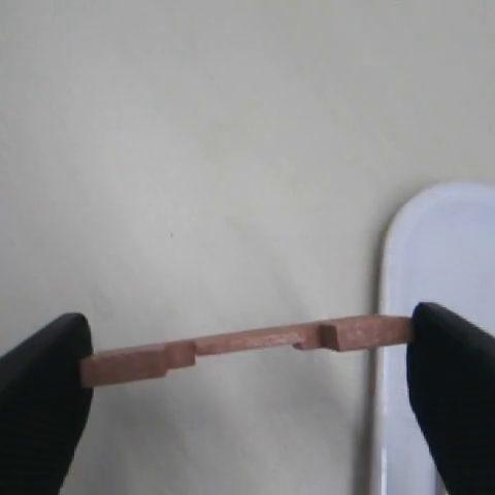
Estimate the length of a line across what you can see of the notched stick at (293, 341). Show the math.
True size ≈ 7.2 cm
Edges: (80, 371), (409, 325)
Size in the image = √((409 - 80)² + (371 - 325)²) = 332 px
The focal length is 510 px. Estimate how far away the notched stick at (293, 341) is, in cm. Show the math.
Distance from the camera = focal length × true size / size in the image = 510 × 7.2 / 332 = 11.1 cm
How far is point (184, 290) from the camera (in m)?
0.183
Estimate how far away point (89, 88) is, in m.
0.194
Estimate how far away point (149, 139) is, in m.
0.192
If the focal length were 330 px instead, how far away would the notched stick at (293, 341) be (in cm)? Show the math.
Distance from the camera = focal length × true size / size in the image = 330 × 7.2 / 332 = 7.2 cm
